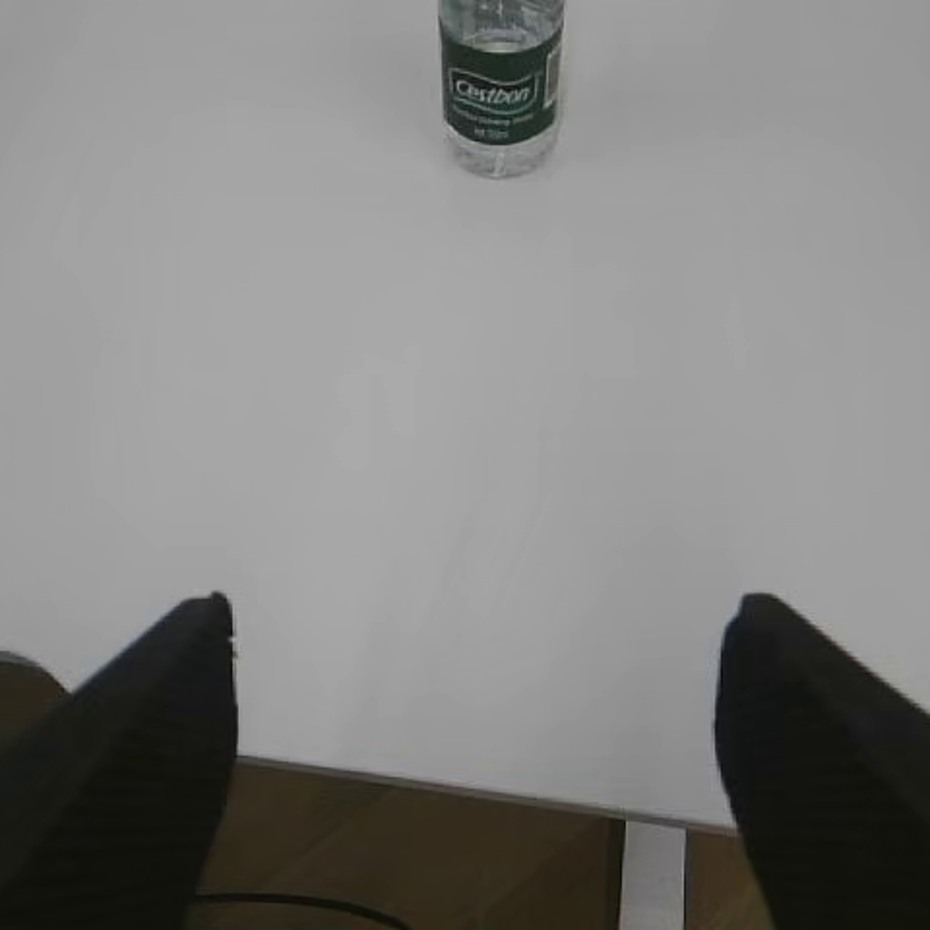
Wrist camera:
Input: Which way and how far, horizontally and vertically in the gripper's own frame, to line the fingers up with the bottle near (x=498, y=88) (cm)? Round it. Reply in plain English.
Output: To line the gripper up with the bottle near (x=498, y=88) in its own frame, it should move 2 cm right and 4 cm up.
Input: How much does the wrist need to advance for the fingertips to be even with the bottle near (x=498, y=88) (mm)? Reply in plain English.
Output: Only counting the approach direction, the bottle near (x=498, y=88) is forward of the fingertip plane by 361 mm.
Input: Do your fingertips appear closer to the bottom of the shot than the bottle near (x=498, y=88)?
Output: Yes.
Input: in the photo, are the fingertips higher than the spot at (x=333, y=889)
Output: Yes.
